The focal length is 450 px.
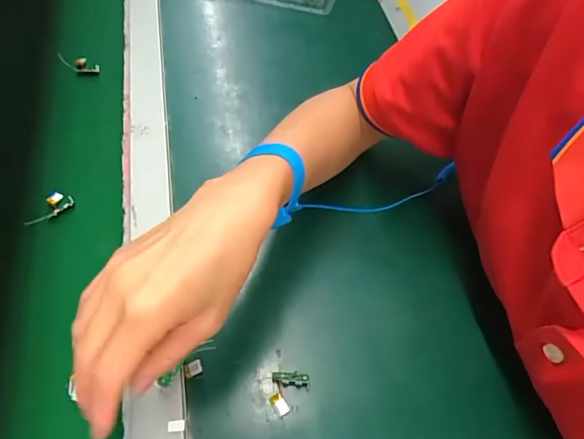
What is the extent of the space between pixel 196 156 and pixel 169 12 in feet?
0.79

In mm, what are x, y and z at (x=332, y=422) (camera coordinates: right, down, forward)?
(29, 152, 342)

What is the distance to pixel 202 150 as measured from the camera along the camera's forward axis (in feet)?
1.57

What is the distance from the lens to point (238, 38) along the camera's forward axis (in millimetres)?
561

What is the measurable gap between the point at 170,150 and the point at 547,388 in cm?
39.6

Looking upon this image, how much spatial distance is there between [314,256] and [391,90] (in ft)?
0.51

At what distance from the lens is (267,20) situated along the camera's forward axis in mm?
583

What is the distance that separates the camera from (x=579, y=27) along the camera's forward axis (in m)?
0.23

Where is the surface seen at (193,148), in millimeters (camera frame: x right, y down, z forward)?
(-109, -78, 478)

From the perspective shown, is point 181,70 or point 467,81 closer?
point 467,81

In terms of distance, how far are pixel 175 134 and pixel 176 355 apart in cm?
28.8

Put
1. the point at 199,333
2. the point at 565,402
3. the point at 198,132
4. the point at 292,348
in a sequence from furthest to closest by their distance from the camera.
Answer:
1. the point at 198,132
2. the point at 292,348
3. the point at 565,402
4. the point at 199,333

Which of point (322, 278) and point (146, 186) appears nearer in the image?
point (322, 278)

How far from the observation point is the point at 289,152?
0.31 m

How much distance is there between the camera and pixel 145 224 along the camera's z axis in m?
0.42

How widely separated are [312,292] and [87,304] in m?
0.20

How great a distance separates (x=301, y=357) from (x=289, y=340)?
0.02 m

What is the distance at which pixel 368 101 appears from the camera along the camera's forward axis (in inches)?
14.49

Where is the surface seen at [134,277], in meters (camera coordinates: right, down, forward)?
(-0.082, 0.030, 0.227)

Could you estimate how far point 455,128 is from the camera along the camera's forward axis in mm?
340

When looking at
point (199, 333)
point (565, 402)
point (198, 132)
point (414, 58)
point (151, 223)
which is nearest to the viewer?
point (199, 333)

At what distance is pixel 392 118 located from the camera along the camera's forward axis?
359 mm

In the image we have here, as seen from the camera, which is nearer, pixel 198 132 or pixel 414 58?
pixel 414 58
